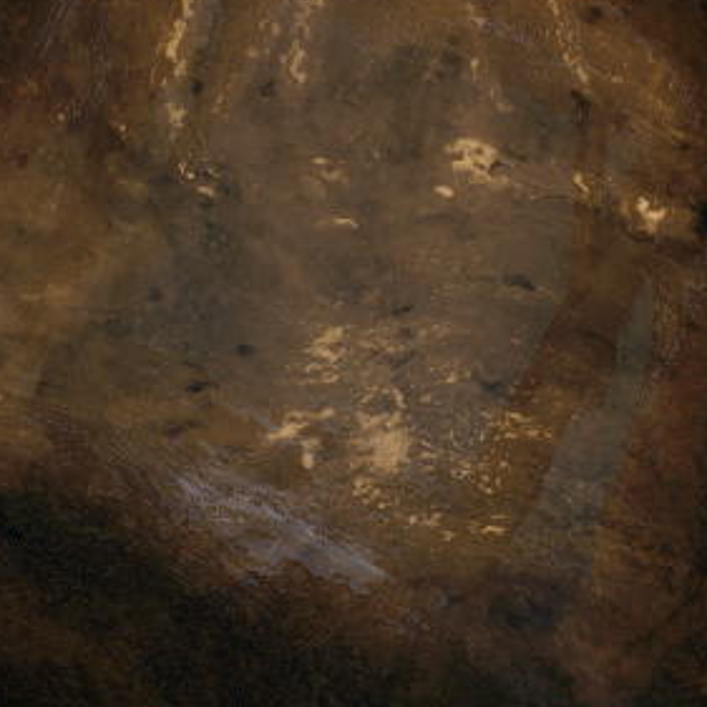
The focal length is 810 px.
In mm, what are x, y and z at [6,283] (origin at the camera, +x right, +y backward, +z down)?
(-3315, -7482, -675)

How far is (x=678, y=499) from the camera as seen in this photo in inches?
205

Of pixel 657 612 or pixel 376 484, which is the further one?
pixel 376 484

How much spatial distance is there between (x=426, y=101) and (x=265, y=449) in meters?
5.32

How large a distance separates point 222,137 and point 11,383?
5.82 metres

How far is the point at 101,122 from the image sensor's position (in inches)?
243

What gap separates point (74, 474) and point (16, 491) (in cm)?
53

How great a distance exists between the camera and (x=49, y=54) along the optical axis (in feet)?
17.8

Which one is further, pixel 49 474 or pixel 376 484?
pixel 376 484

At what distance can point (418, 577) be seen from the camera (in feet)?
21.9

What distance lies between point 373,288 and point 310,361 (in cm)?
140

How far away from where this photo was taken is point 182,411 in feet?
25.5

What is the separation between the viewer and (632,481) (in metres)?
5.62

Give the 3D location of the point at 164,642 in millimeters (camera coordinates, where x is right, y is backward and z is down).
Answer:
(-974, -4138, 1480)

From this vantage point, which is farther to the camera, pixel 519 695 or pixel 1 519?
pixel 519 695

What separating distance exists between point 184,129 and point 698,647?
23.9 feet

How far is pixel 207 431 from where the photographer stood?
7.60m

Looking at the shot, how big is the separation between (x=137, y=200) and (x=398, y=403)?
207 inches

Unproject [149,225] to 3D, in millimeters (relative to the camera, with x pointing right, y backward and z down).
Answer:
(-2409, -9315, -1517)

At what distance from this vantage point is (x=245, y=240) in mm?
11572

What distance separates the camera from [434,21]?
7688mm

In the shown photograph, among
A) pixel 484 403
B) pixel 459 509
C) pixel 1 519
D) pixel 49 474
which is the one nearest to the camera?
pixel 1 519

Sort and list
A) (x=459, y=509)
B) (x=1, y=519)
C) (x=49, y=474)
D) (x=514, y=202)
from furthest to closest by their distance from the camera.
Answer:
(x=514, y=202) → (x=459, y=509) → (x=49, y=474) → (x=1, y=519)
